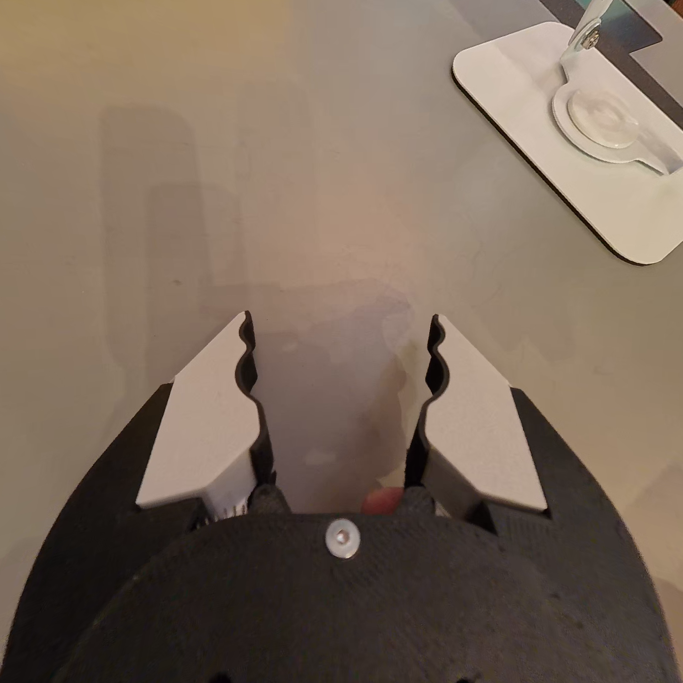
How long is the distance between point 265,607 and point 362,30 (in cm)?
34.8

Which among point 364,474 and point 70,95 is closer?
point 364,474

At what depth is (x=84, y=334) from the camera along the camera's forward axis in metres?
0.136

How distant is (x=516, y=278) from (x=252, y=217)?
171 millimetres

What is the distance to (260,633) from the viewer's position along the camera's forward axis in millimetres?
40

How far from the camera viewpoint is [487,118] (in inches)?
8.93

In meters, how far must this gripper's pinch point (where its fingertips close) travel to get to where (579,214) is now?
0.202

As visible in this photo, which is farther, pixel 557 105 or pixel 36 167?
pixel 557 105

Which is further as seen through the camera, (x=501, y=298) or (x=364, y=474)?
(x=501, y=298)

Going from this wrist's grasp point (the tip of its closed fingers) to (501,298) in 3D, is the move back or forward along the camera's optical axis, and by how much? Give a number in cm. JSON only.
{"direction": "forward", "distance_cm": 2.8}

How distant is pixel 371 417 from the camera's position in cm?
14.7

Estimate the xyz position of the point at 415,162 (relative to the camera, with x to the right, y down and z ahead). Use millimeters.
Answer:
(52, -126, 201)

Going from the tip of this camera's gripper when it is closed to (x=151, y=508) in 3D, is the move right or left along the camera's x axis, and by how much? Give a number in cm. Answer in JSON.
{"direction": "left", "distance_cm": 3.9}

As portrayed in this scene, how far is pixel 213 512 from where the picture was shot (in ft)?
0.207

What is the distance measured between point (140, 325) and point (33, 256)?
0.063 m

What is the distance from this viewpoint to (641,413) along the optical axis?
173 mm

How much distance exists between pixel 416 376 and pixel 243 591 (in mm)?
128

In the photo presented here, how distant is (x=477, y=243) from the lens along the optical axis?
19.0cm

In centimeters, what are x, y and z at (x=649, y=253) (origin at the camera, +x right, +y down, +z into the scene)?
(22.3, -6.3, 20.7)

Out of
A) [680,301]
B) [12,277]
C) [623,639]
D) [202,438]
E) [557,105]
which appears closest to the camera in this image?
[623,639]

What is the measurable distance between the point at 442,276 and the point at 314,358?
9.6 cm

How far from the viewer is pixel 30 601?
0.045 m

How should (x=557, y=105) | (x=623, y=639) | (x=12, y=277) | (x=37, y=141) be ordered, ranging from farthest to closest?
1. (x=557, y=105)
2. (x=37, y=141)
3. (x=12, y=277)
4. (x=623, y=639)

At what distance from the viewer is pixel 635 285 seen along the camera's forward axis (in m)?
0.202

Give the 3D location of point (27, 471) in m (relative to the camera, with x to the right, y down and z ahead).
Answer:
(-0.129, 0.054, 0.118)

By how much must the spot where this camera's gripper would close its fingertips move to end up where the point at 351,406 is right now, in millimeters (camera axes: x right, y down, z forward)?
(5, 48, -5)

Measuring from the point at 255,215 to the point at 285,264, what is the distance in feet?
0.119
